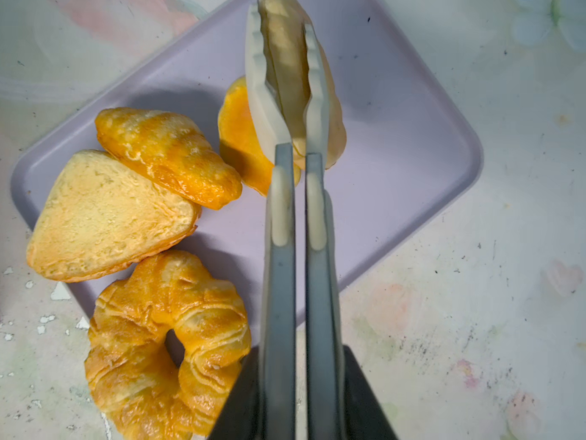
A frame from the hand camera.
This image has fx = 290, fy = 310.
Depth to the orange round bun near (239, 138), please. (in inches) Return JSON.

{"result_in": 8.7}

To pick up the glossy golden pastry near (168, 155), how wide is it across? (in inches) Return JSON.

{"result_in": 2.1}

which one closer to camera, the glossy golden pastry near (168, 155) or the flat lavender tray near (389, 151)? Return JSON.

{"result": "glossy golden pastry"}

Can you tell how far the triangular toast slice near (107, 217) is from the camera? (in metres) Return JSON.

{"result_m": 0.224}

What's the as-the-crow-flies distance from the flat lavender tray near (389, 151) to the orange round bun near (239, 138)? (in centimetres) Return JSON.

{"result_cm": 14.6}

